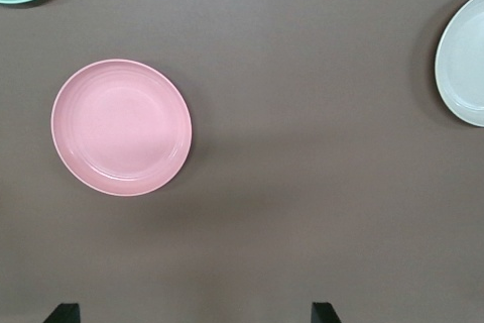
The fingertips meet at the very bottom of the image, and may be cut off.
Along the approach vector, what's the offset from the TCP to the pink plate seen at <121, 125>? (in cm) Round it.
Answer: 42 centimeters
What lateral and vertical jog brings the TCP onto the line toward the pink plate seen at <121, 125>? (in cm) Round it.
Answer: left 14 centimeters / up 8 centimeters
